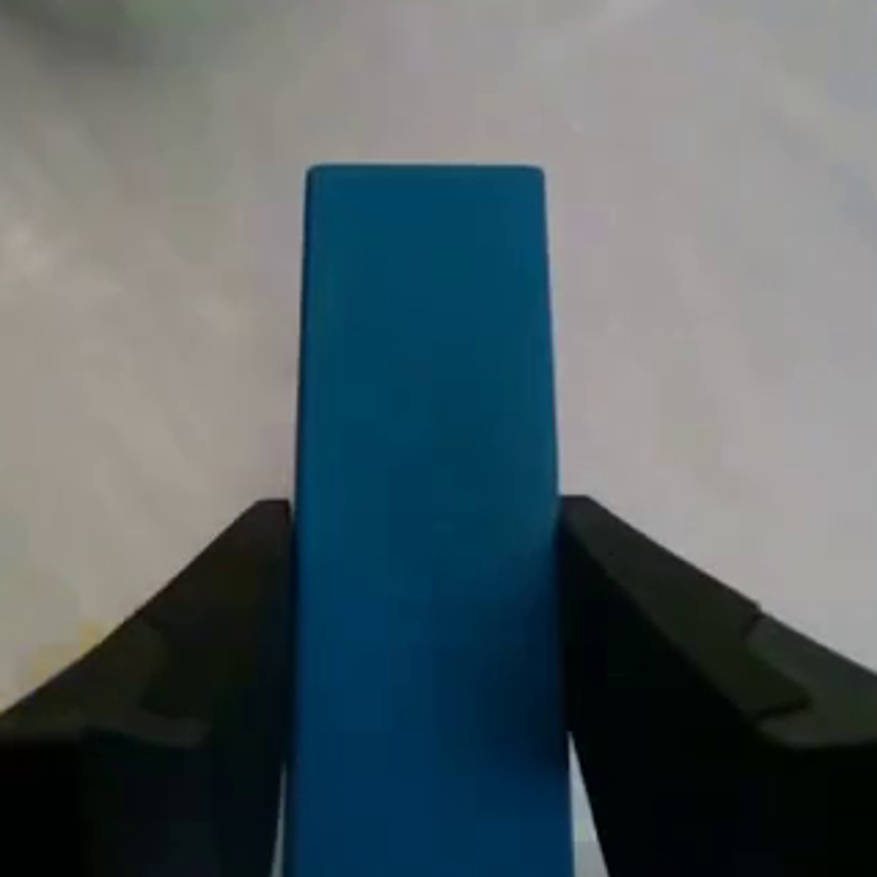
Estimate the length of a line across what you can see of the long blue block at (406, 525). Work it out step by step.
True size ≈ 2.7 cm
Edge pixels: (298, 525), (553, 525)
Apparent size = 553 - 298 = 255 px
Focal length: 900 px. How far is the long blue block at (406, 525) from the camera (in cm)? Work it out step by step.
Depth = focal length × true size / apparent size = 900 × 2.7 / 255 = 9.5 cm
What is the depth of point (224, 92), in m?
0.19
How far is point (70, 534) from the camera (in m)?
0.15
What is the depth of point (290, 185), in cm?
18.0
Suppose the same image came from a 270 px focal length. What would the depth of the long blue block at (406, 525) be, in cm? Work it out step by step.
Depth = focal length × true size / apparent size = 270 × 2.7 / 255 = 2.9 cm
